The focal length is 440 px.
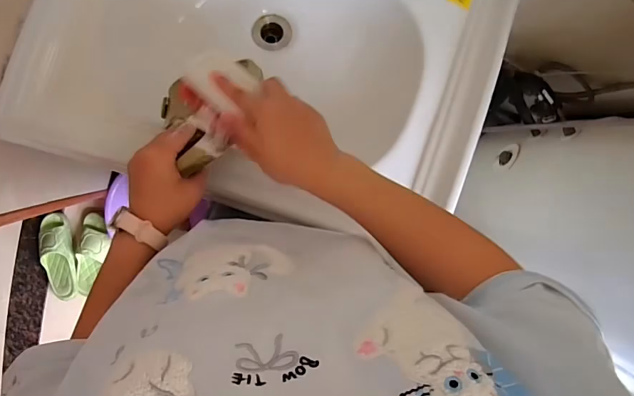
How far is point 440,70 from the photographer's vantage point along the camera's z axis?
22.31 inches

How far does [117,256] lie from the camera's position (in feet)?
1.196

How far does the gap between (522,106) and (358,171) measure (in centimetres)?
56.3

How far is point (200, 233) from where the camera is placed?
0.404m

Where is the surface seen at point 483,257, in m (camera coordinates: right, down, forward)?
(0.135, 0.044, 0.333)

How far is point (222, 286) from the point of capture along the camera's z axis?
0.282m

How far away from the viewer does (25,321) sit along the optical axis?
119.7 centimetres

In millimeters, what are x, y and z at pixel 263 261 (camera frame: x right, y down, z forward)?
(-41, 48, 330)

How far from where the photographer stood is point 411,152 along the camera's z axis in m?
0.573

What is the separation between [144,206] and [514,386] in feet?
1.096

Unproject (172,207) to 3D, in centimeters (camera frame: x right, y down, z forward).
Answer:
(-13.5, 0.7, 39.4)

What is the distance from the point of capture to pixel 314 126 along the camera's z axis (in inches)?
15.59

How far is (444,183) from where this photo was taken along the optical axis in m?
0.554

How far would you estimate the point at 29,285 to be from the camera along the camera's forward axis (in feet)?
3.938
